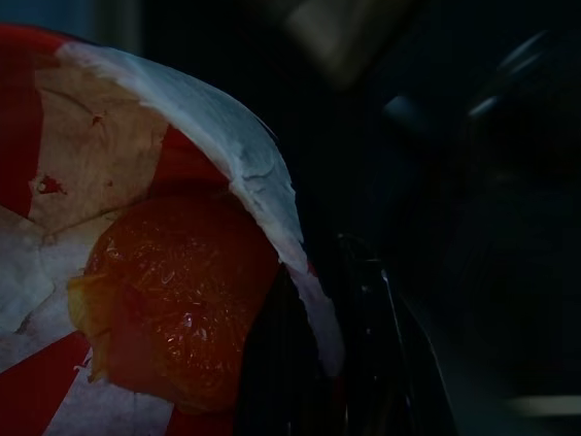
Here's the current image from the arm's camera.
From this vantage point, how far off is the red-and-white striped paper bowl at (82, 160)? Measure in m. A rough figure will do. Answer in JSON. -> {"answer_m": 0.11}
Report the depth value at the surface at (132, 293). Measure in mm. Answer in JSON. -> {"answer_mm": 109}
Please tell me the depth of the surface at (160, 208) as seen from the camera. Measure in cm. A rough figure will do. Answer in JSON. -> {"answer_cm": 11}
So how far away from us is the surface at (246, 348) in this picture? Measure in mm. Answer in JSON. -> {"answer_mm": 65}
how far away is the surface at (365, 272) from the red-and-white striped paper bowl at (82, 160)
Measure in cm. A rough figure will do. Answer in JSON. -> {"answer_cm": 9}
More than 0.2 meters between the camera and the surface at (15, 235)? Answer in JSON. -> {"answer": false}
